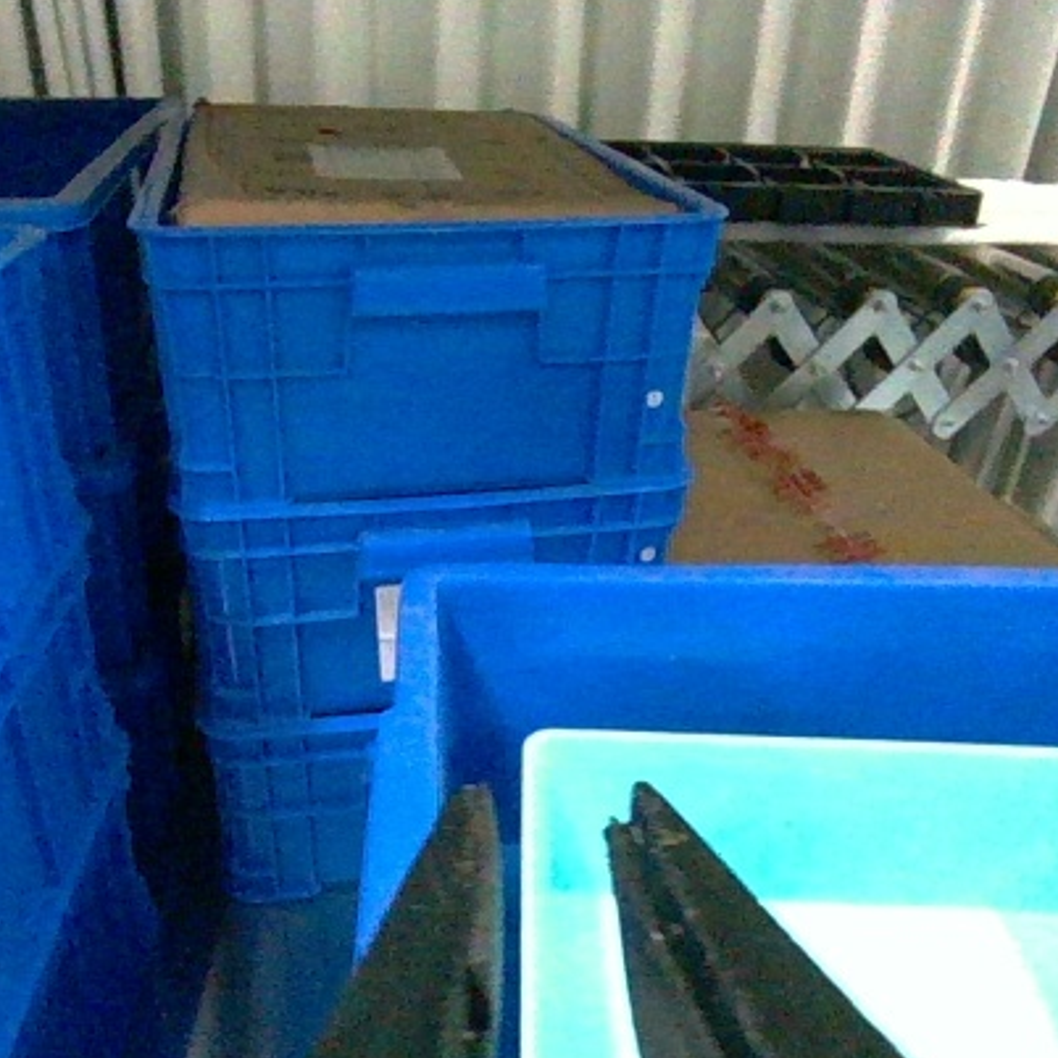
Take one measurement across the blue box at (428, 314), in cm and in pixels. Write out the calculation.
Physical size ≈ 29.5 cm
Edge pixels: (157, 317), (694, 313)
Size in the image = √((694 − 157)² + (317 − 313)²) = 537 px
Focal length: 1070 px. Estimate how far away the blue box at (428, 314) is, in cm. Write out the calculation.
Depth = focal length × physical size / size in the image = 1070 × 29.5 / 537 = 58.8 cm
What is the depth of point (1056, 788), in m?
0.49
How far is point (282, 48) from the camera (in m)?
1.47
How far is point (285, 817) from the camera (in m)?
0.72
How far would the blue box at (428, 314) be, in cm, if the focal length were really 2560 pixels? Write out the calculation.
Depth = focal length × physical size / size in the image = 2560 × 29.5 / 537 = 140.6 cm
